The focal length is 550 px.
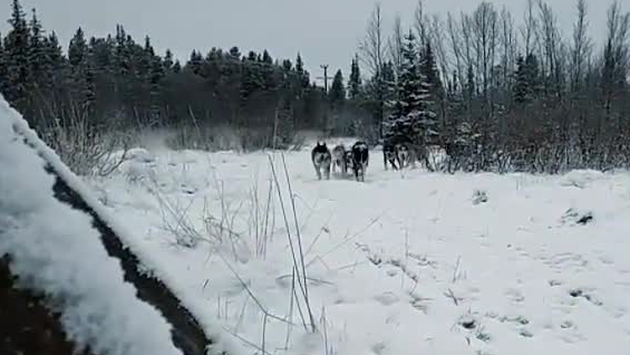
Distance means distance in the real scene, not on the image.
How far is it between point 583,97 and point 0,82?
1664 centimetres

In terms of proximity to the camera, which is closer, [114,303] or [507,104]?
[114,303]

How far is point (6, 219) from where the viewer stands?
60 centimetres

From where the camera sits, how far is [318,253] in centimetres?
415

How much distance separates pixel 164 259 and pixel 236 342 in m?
1.27

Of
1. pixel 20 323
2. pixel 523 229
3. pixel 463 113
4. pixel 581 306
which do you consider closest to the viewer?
pixel 20 323

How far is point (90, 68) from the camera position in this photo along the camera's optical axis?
39141 millimetres

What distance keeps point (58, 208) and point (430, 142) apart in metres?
18.7

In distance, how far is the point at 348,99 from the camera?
5061 cm

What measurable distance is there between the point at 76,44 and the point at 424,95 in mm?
38341

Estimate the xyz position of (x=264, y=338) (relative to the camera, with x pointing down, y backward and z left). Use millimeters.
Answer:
(725, -2528, 207)

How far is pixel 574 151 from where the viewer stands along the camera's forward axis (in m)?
12.7

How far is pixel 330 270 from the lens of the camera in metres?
3.65

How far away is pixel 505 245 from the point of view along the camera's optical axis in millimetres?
5113

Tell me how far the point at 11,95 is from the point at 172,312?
6.84 meters

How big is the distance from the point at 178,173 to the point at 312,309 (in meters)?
6.46

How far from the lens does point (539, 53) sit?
34.6m

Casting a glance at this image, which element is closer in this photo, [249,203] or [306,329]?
[306,329]

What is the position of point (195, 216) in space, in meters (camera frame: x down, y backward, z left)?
(0.36, -5.23, 0.97)

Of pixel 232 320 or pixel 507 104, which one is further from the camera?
pixel 507 104

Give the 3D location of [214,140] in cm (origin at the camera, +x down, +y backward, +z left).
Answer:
(-116, -2076, 316)

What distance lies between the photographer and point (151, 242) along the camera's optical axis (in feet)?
12.9

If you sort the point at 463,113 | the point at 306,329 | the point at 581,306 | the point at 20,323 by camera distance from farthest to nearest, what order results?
the point at 463,113, the point at 581,306, the point at 306,329, the point at 20,323
